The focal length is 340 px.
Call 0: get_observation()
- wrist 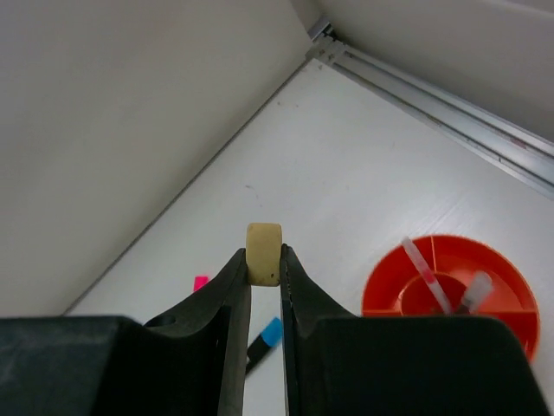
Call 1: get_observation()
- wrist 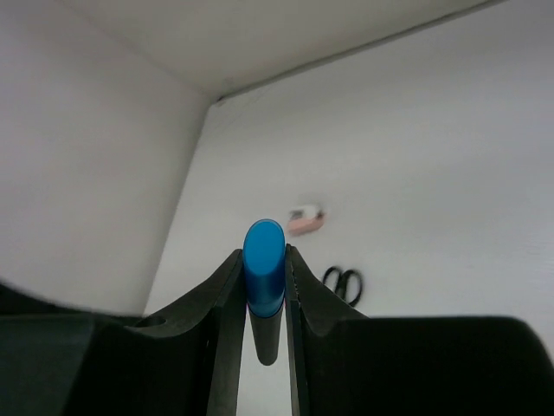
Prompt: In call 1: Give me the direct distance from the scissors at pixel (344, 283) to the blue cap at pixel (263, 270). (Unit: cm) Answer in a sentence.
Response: The straight-line distance between the scissors at pixel (344, 283) and the blue cap at pixel (263, 270) is 37 centimeters.

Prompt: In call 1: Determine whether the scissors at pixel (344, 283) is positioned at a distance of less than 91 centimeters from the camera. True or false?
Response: true

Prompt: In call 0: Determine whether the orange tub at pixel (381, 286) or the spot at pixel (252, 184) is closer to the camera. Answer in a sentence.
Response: When the orange tub at pixel (381, 286) and the spot at pixel (252, 184) are compared by distance to the camera, the closer is the orange tub at pixel (381, 286).

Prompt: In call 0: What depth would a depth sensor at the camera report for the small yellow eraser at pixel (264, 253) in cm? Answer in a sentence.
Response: The small yellow eraser at pixel (264, 253) sits 13 centimeters from the camera.

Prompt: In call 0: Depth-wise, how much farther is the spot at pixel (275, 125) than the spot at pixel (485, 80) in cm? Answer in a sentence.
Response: The spot at pixel (275, 125) is more remote from the camera than the spot at pixel (485, 80) by 20 centimeters.

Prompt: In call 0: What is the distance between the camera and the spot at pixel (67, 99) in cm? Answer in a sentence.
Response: From the lens, the spot at pixel (67, 99) is about 51 centimeters away.

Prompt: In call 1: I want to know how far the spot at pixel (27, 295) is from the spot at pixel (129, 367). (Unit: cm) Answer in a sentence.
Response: As the crow flies, the spot at pixel (27, 295) to the spot at pixel (129, 367) is 23 centimeters.

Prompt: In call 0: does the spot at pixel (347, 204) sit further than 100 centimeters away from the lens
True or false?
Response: false

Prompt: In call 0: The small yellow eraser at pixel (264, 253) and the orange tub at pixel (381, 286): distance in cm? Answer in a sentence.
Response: The direct distance between the small yellow eraser at pixel (264, 253) and the orange tub at pixel (381, 286) works out to 27 centimeters.

